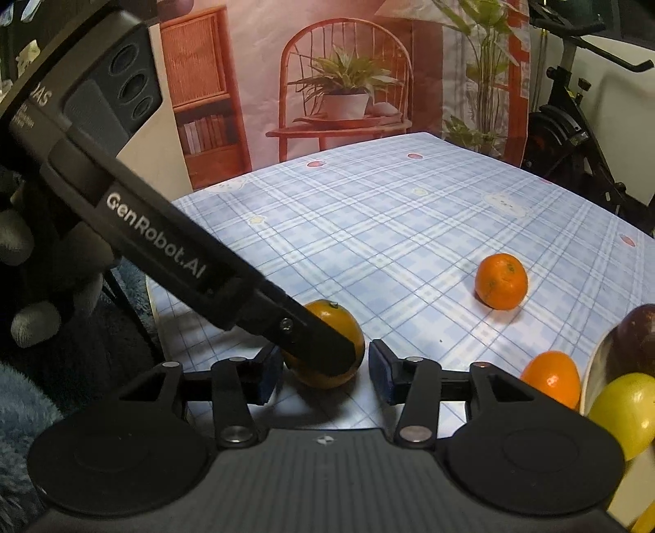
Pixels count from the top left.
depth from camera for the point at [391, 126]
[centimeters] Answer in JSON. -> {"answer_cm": 84.4}
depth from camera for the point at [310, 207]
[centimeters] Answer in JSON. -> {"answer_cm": 31.0}
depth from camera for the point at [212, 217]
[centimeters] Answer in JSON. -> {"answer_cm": 31.5}
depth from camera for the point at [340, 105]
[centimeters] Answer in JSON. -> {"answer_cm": 78.8}
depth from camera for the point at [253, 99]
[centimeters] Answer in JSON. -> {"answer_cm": 73.8}
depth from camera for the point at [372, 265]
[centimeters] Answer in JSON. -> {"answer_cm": 22.6}
